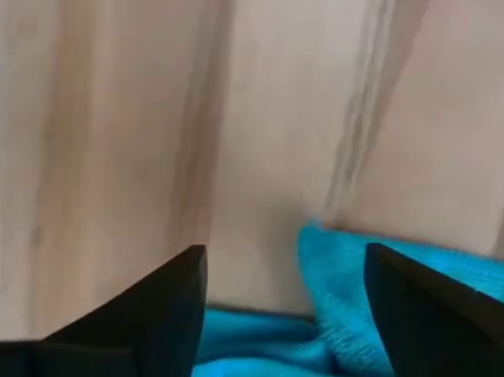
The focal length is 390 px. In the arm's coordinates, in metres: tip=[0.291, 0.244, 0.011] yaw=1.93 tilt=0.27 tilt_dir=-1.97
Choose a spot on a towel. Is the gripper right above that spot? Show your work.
Towel: at (276, 360)
Going straight down, the gripper lands at: (295, 244)
Error right in the picture ≈ -0.005 m
Error up in the picture ≈ -0.043 m
Picture right, in the arm's axes = (cos(yaw), sin(yaw)) = (cos(1.93), sin(1.93)) = (-0.352, 0.936)
Picture up, in the arm's axes = (-sin(yaw), cos(yaw)) = (-0.936, -0.352)
Move = error right × picture right + error up × picture up = -0.005 × (-0.352, 0.936) + (-0.043) × (-0.936, -0.352) = (0.042, 0.010) m
New position = tip + move = (0.291, 0.244) + (0.042, 0.010) = (0.333, 0.254) m
Distance to move = √(0.042² + 0.010²) = 0.043 m
Lined up (within 0.02 m)? 0.043 ≥ 0.02, so no
